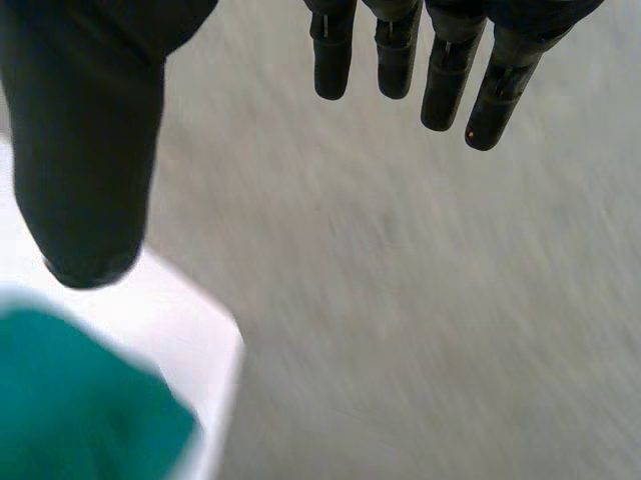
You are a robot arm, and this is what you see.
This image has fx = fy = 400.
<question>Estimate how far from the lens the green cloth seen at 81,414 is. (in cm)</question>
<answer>26.2</answer>
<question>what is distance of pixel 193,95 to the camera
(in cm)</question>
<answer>52.8</answer>
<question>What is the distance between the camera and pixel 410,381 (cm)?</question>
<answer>68.0</answer>
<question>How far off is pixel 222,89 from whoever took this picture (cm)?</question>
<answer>52.7</answer>
